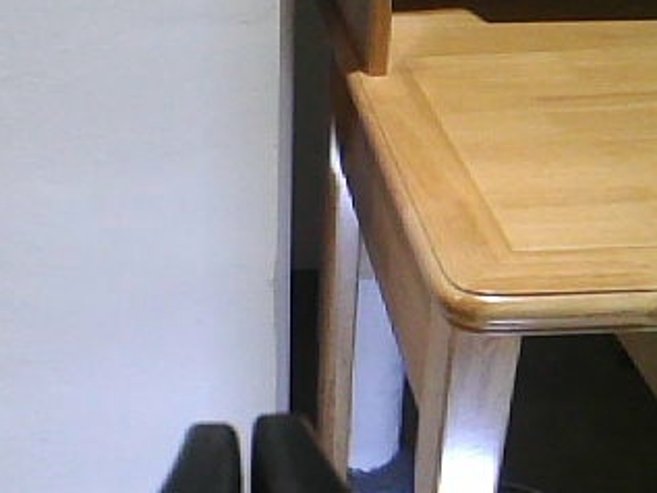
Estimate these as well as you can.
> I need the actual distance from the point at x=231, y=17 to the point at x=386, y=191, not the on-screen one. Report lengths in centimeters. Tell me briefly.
Around 18.0 cm.
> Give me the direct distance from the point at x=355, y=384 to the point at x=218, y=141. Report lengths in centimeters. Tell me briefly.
~55.4 cm
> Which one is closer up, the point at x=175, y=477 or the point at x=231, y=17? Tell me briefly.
The point at x=175, y=477 sits closer.
